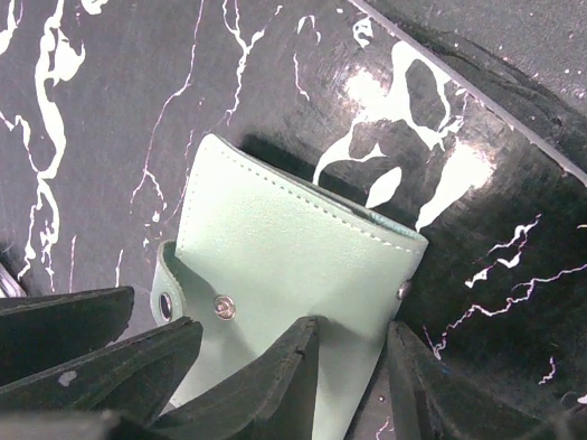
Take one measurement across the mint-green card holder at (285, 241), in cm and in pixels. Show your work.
Physical size ≈ 8.1 cm
Opposite edges: (157, 266), (375, 364)
Apparent size = √((375 - 157)² + (364 - 266)²) = 239 px
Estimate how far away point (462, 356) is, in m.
0.145
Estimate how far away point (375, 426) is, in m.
0.167
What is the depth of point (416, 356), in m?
0.109
